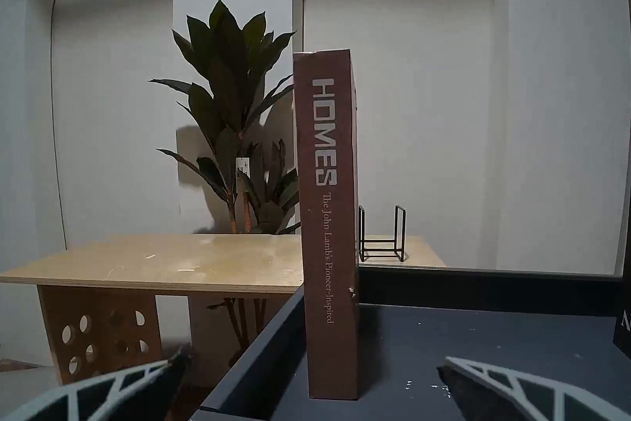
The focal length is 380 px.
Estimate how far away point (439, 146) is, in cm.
157.9
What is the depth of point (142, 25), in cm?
160.3
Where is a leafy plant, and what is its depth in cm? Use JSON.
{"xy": [234, 56], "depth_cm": 118.8}
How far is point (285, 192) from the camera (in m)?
1.485
